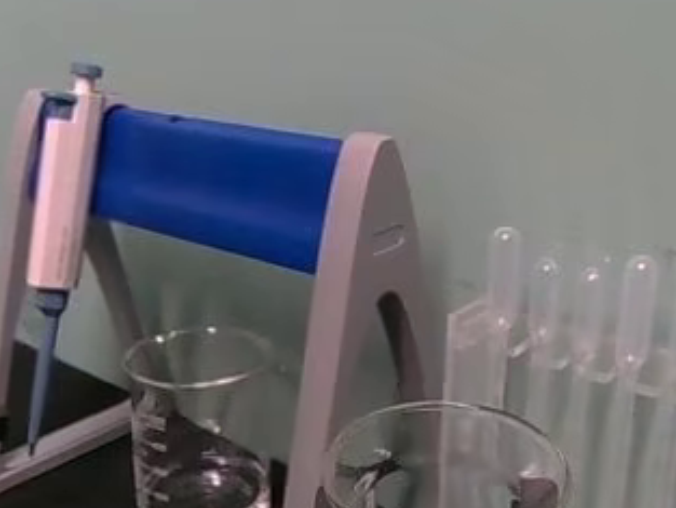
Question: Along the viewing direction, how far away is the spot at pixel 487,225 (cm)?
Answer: About 48.0 cm

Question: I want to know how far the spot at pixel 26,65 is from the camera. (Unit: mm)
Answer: About 740 mm

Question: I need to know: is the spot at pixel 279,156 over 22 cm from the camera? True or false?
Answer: True

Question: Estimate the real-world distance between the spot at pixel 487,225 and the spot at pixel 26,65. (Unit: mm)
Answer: About 458 mm

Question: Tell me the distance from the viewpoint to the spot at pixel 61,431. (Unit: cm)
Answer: About 65.9 cm

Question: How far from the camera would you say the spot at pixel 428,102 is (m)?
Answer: About 0.486 m

